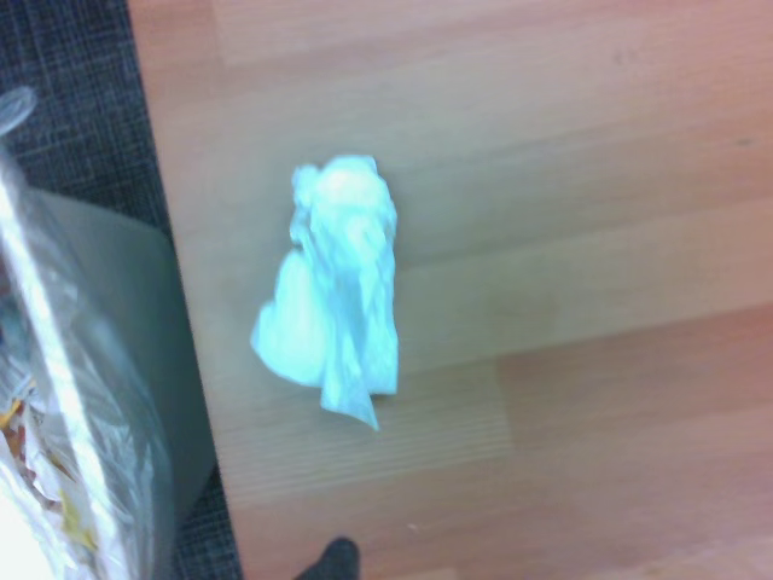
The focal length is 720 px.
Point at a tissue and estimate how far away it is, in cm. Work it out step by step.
Location: (332, 286)
Edges: (324, 166), (324, 409)
Size in pixels = 409 - 166 = 243 px
True size ≈ 10.2 cm
Distance from the camera = focal length * true size / size in pixels = 720 * 10.2 / 243 = 30.2 cm
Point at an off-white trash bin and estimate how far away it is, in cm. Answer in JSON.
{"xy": [133, 363], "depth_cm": 46.8}
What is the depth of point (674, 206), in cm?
32.8
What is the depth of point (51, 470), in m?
0.433
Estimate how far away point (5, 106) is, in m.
0.465
